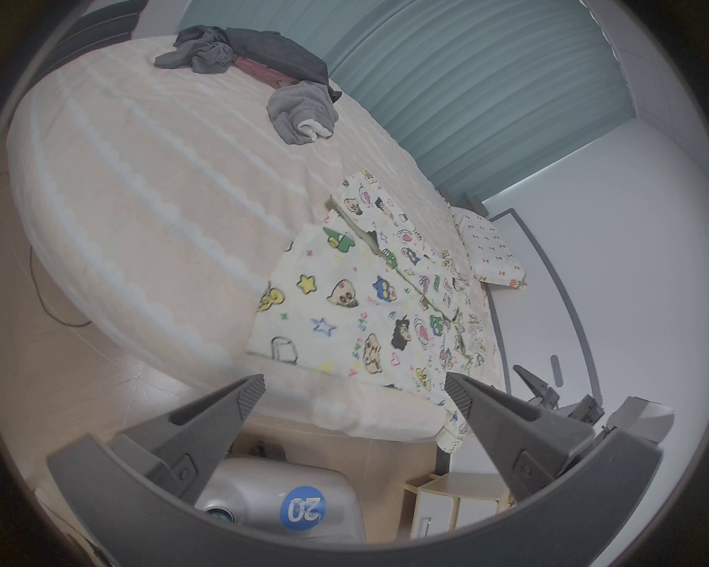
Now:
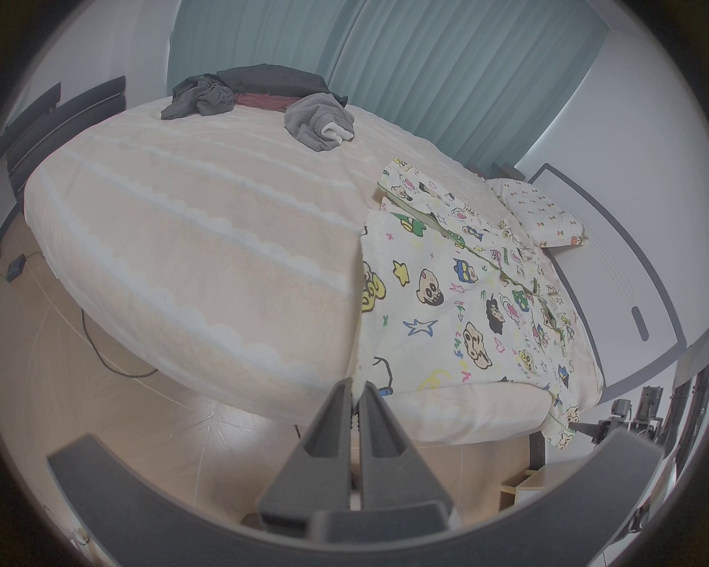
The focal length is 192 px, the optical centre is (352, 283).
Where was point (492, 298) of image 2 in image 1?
[404, 318]
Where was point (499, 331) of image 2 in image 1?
[400, 347]
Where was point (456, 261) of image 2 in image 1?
[378, 280]
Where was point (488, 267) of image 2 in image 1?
[411, 291]
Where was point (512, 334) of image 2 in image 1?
[415, 352]
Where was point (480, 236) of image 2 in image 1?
[416, 260]
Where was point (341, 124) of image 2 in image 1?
[321, 121]
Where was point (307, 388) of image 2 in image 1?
[218, 367]
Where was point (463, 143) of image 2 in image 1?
[444, 165]
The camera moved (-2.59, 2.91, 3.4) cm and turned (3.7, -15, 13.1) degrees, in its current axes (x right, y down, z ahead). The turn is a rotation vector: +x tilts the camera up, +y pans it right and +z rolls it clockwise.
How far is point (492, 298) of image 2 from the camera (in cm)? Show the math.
Match in image 1: (404, 318)
Lens distortion: too large to triangulate
Estimated depth ≈ 23.0 cm
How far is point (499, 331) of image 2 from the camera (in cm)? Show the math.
Match in image 1: (400, 347)
Lens distortion: too large to triangulate
Estimated depth ≈ 20.3 cm
